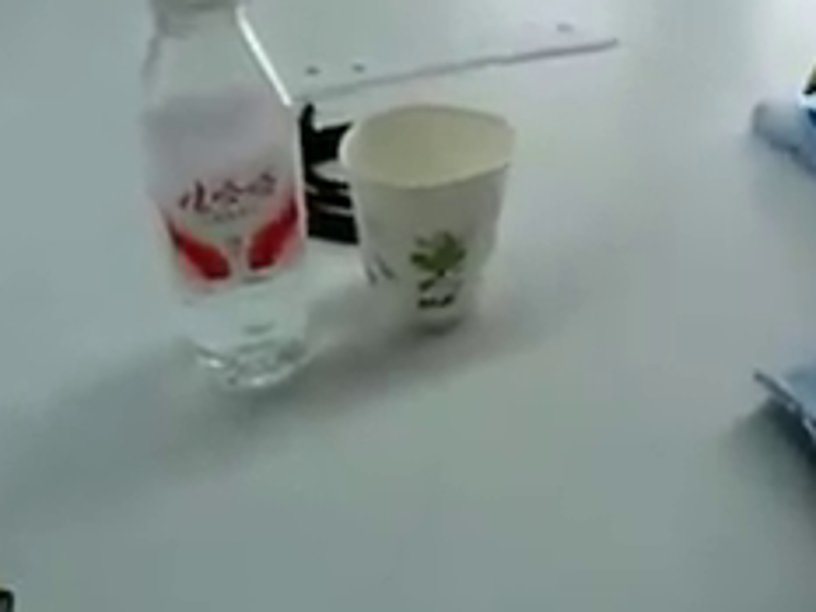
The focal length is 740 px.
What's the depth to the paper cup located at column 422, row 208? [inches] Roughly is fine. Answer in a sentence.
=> Seen from the camera, the paper cup located at column 422, row 208 lies at a depth of 11 in.
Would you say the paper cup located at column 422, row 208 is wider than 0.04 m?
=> Yep
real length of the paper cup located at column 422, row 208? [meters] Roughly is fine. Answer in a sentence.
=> Physically, the paper cup located at column 422, row 208 is about 0.09 m in length.
